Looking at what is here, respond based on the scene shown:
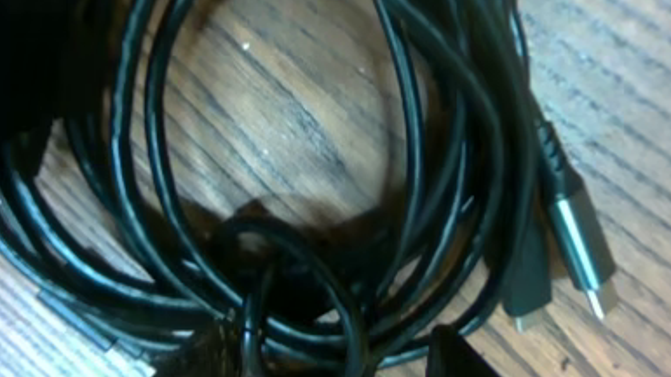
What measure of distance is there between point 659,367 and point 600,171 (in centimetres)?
5.2

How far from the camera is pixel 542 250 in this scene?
13.5 centimetres

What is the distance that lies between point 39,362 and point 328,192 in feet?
0.297

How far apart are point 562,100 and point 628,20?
0.024 meters

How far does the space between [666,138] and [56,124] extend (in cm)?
15.1

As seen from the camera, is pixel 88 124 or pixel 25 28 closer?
pixel 25 28

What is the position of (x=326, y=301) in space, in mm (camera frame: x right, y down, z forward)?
(-2, 27, 139)

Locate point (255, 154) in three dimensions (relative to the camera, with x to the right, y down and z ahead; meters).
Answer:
(-0.020, -0.009, 0.141)

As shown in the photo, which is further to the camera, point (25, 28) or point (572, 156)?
point (572, 156)

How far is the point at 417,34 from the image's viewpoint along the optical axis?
0.114 m

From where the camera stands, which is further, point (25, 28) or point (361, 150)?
point (361, 150)

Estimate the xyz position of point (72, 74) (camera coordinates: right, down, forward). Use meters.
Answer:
(-0.059, -0.026, 0.126)

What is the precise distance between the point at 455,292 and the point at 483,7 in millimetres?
65

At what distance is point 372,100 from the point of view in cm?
13.7

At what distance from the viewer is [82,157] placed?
0.445 feet

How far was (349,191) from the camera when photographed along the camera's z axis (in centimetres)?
14.1

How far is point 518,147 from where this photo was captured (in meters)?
0.118

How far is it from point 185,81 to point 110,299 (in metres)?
0.057

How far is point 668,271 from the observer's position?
0.139 meters

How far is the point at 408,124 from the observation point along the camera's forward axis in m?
0.125

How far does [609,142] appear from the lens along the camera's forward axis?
5.31 inches
